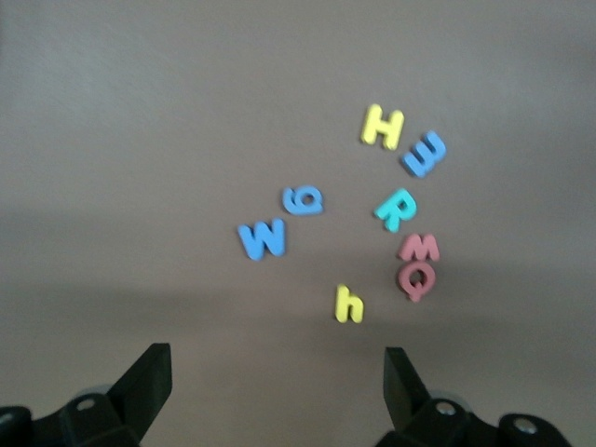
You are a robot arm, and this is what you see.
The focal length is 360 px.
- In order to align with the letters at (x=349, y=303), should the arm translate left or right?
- right
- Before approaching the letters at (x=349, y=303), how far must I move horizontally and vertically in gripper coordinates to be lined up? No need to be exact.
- right: 5cm, down: 2cm
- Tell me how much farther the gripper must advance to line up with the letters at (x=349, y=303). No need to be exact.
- 17cm
